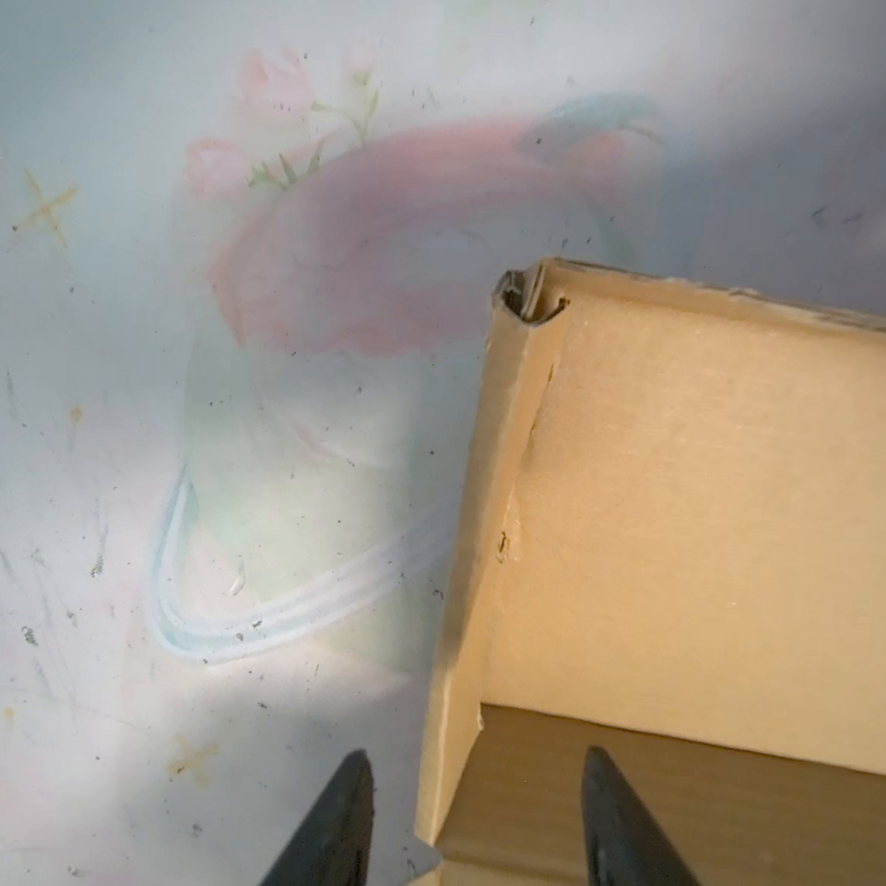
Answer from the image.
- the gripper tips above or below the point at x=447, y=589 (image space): below
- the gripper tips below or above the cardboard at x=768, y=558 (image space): below
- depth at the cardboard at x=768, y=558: 17.4 cm
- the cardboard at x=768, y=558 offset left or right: 10.6 cm right
